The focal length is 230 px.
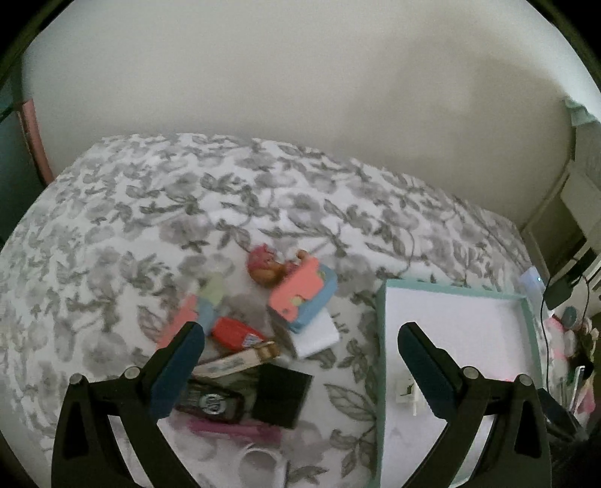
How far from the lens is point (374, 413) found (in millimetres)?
176

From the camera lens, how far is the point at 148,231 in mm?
257

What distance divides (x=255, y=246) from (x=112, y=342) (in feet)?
0.686

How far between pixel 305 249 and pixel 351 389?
0.536 feet

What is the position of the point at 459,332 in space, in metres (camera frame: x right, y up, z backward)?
(0.202, -0.094, -0.229)

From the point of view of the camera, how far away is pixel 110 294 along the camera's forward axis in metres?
0.209

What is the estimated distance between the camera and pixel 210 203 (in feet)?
1.028

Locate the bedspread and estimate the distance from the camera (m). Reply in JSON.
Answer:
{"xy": [150, 210], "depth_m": 0.296}

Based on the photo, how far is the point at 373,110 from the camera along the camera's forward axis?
0.382 m

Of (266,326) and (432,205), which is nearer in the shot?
(266,326)

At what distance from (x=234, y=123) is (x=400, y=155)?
384mm

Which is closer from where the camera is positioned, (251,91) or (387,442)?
(387,442)

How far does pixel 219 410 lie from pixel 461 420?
0.167 metres

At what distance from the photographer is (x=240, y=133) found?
1.545 feet

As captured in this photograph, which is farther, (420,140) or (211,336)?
(420,140)

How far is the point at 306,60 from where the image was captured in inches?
12.93

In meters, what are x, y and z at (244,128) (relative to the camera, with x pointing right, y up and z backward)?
(-0.127, 0.298, -0.459)

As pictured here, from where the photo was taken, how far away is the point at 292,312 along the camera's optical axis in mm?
183
